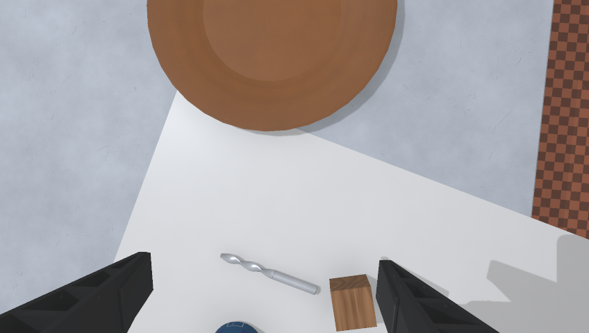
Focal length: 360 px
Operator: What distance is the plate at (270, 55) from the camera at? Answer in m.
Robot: about 0.354m
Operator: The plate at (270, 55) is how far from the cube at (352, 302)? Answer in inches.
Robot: about 9.6in
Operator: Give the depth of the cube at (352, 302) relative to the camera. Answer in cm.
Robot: about 32.0cm
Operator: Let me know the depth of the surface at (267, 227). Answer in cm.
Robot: about 36.1cm
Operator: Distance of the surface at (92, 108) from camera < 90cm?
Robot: yep
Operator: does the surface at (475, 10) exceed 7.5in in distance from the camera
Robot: yep
